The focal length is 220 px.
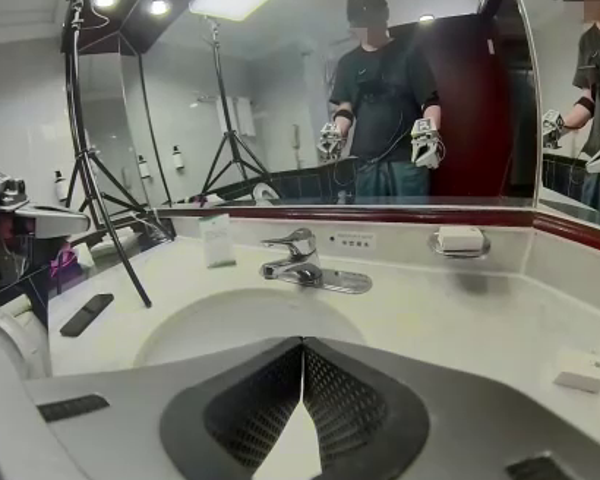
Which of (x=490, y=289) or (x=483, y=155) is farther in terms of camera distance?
(x=483, y=155)

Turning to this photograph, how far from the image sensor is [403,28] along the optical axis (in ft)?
3.408

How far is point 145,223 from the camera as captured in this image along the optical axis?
38.00 inches

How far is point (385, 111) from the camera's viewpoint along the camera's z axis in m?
0.904

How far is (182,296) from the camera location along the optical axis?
49.2 cm

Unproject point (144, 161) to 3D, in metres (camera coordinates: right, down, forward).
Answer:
(-1.024, -0.496, 1.219)

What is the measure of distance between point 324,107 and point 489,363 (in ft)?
7.589

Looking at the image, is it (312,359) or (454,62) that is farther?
(454,62)

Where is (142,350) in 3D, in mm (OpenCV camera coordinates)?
(-293, 210, 344)

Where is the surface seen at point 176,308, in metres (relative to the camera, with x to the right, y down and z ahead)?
(-0.275, 0.154, 0.450)

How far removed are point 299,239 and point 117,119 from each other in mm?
1475

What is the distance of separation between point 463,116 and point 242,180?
1828mm

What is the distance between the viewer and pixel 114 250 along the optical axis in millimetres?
905

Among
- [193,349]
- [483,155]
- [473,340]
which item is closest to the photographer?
[473,340]

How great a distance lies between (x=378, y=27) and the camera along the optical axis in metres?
0.704

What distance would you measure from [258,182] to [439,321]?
6.300 feet

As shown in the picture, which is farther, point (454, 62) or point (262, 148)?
point (262, 148)

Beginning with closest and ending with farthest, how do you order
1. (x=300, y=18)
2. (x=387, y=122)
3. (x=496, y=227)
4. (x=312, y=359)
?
(x=312, y=359), (x=496, y=227), (x=387, y=122), (x=300, y=18)

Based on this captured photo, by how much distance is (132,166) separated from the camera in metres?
1.188

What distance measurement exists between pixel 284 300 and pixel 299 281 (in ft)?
0.172

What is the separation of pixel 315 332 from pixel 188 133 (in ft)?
5.374

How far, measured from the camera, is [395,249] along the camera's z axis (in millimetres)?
449

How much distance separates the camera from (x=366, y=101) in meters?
0.929
